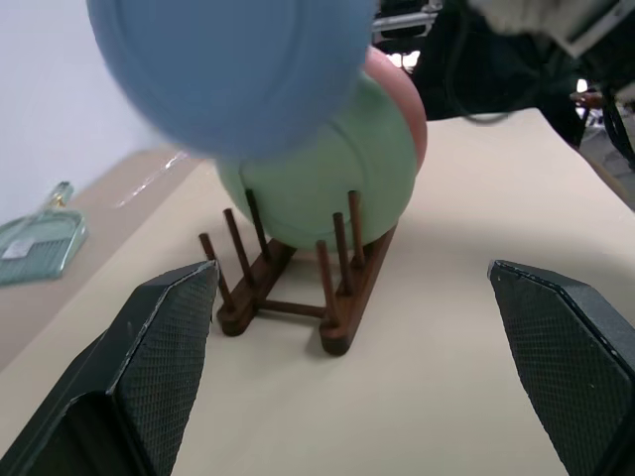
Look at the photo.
Q1. depth of pixel column 329, row 170
A1. The camera is 31.7 cm from pixel column 329, row 170.

Q2. Give the depth of pixel column 543, row 326 relative to the camera.
A2. Approximately 7.8 cm.

Q3. Pick the farther one: pixel column 504, row 270 or pixel column 286, row 375.
A3. It's pixel column 286, row 375.

Q4. How far off is pixel column 337, row 128 from whoever took this picture?
A4. Pixel column 337, row 128 sits about 29.5 cm away.

Q5. Calculate the distance from pixel column 337, row 128 to pixel column 377, row 153.
A5. Estimated: 3.6 cm.

Q6. So how far away from us is pixel column 103, row 278 in this picture?
A6. The camera is 43.7 cm from pixel column 103, row 278.

Q7. How far does pixel column 377, row 153 lie from the point of view of this shot?
A7. Around 29.9 cm.

